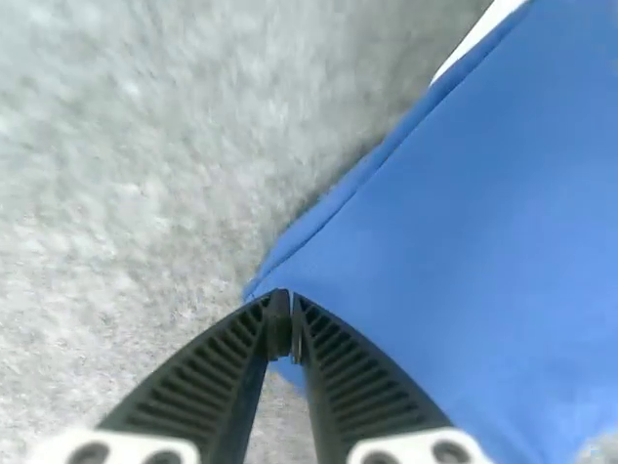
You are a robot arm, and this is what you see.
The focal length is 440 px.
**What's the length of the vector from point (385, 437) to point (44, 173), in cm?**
17.2 cm

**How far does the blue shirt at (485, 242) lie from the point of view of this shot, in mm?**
177 mm

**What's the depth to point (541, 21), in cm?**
14.8 cm

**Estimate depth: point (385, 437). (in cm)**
8.1 cm

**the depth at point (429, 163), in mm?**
167 mm

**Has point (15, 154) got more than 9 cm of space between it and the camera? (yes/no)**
yes

